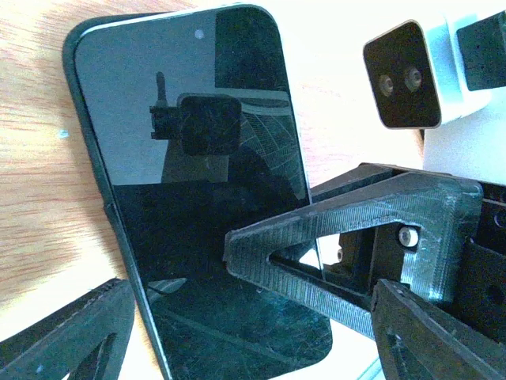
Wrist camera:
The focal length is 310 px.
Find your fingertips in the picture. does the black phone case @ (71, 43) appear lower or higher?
higher

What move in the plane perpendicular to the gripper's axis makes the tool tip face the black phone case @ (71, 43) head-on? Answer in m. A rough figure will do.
left: 0.06 meters, up: 0.07 meters

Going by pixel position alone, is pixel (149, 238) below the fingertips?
no

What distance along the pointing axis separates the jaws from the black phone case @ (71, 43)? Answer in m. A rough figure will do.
0.04 meters

